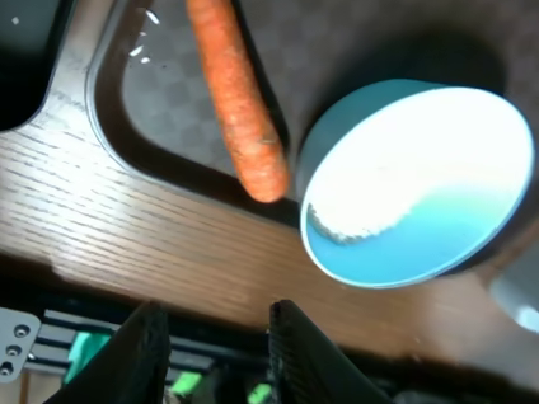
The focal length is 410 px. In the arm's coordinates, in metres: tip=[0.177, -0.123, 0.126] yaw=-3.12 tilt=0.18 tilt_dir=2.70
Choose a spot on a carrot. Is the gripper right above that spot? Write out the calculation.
Carrot: pixel (249, 131)
Spot straight below the gripper: (169, 106)
Offset right in the picture ~ 0.037 m
Offset up in the picture ~ -0.005 m
Picture right, in the arm's axes = (cos(yaw), sin(yaw)) = (cos(-3.12), sin(-3.12)) = (-1.000, -0.022)
Picture up, in the arm's axes = (-sin(yaw), cos(yaw)) = (0.022, -1.000)
Move = offset right * picture right + offset up * picture up = 0.037 * (-1.000, -0.022) + (-0.005) * (0.022, -1.000) = (-0.037, 0.004) m
Goal = tip + move = (0.177, -0.123) + (-0.037, 0.004) = (0.140, -0.119) m
Distance to move = sqrt((-0.037)**2 + 0.004**2) = 0.037 m
Lined up (within 0.02 m)? 0.037 >= 0.02, so no
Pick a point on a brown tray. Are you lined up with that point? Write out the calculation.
Brown tray: pixel (495, 10)
Spot straight below the gripper: (169, 106)
Offset right in the picture ~ 0.169 m
Offset up in the picture ~ 0.045 m
Picture right, in the arm's axes = (cos(yaw), sin(yaw)) = (cos(-3.12), sin(-3.12)) = (-1.000, -0.022)
Picture up, in the arm's axes = (-sin(yaw), cos(yaw)) = (0.022, -1.000)
Move = offset right * picture right + offset up * picture up = 0.169 * (-1.000, -0.022) + 0.045 * (0.022, -1.000) = (-0.168, -0.049) m
Goal = tip + move = (0.177, -0.123) + (-0.168, -0.049) = (0.009, -0.172) m
Distance to move = sqrt((-0.168)**2 + (-0.049)**2) = 0.175 m
Lined up (within 0.02 m)? 0.175 >= 0.02, so no
